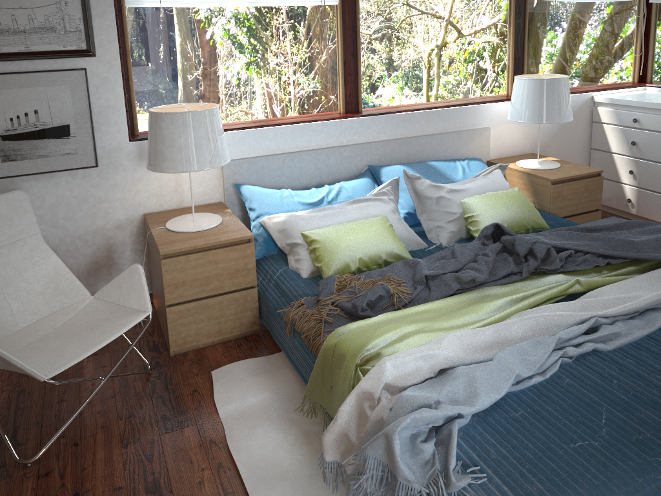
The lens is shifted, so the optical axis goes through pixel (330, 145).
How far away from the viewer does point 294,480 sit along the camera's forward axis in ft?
5.98

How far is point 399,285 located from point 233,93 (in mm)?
1536

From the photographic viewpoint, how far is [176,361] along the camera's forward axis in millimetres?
2543

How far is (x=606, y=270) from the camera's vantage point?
2474 millimetres

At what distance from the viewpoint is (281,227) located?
2.88 meters

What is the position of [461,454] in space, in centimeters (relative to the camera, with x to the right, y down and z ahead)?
(36, 84, 153)

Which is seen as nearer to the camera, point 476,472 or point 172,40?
point 476,472

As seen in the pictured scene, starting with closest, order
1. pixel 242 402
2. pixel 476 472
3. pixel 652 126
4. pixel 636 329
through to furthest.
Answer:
pixel 476 472, pixel 636 329, pixel 242 402, pixel 652 126

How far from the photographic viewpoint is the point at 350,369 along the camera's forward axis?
74.3 inches

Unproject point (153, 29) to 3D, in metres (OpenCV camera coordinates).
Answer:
(-0.95, -0.63, 3.04)

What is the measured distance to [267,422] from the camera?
6.86 feet

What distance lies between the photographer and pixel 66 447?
2.04 metres

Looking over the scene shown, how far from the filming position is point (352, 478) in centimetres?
166

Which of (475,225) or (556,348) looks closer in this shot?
(556,348)

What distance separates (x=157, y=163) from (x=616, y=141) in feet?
10.8

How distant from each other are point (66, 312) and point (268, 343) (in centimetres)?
91

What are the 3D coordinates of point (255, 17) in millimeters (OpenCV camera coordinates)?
(-431, -743, 3254)

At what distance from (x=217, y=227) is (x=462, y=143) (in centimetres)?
182

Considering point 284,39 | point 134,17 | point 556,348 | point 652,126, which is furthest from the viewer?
point 652,126

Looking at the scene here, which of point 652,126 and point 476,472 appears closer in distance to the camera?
point 476,472

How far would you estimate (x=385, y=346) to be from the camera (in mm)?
1917

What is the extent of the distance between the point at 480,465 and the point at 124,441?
4.26 ft

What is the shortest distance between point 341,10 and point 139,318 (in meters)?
2.09
